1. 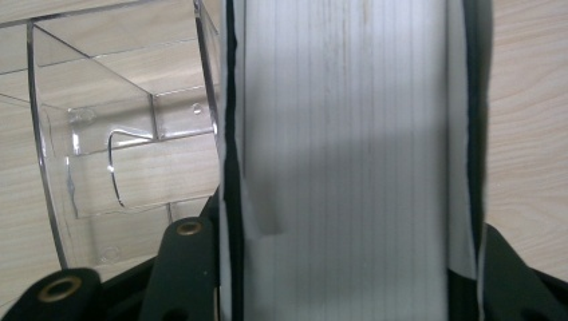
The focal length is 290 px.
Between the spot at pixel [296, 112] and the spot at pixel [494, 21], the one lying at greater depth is the spot at pixel [494, 21].
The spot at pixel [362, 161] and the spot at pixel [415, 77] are 0.023 m apart.
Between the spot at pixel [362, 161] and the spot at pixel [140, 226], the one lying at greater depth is the spot at pixel [140, 226].
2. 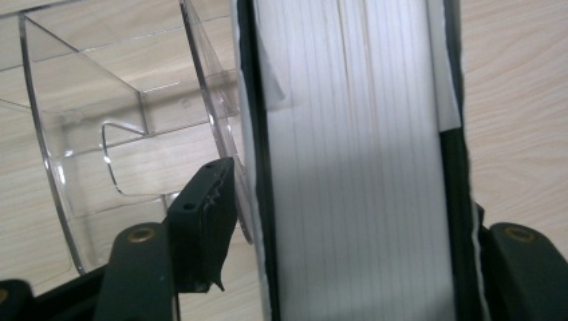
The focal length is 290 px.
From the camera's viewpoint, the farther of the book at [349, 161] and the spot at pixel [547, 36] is the spot at pixel [547, 36].
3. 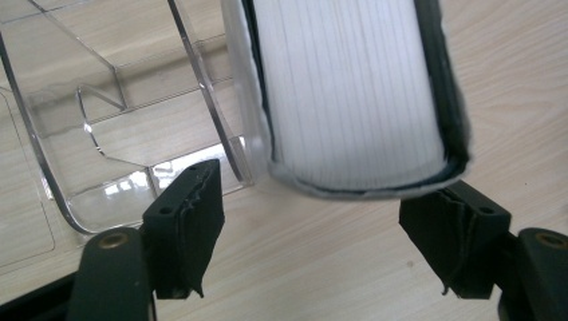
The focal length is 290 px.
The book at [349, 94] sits 0.070 m from the camera.
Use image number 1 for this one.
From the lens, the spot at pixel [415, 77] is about 0.066 m away.
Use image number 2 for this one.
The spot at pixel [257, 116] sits 0.068 m from the camera.
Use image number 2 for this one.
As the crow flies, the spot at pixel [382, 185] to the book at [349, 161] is 0.010 m.
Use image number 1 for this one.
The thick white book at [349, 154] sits 0.067 m from the camera.
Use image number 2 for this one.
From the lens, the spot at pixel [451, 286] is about 0.067 m away.
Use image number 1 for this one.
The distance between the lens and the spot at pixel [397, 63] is 0.066 m.
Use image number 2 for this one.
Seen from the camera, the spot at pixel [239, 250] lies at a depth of 0.261 m.
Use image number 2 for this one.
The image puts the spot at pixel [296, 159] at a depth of 0.067 m.
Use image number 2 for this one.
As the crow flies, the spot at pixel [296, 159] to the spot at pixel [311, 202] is 0.010 m.
